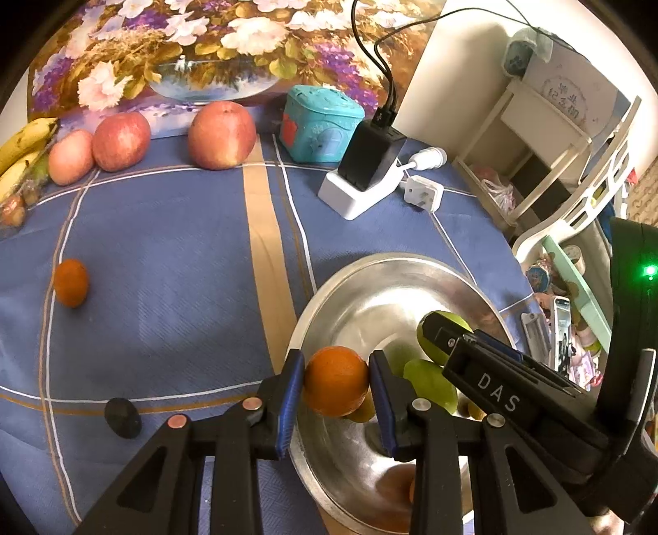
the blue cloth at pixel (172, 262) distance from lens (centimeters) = 16.6
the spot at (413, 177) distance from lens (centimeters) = 28.9
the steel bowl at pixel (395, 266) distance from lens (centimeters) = 20.4
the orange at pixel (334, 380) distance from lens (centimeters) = 10.5
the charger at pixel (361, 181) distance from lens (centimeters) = 23.0
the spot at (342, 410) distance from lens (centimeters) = 10.9
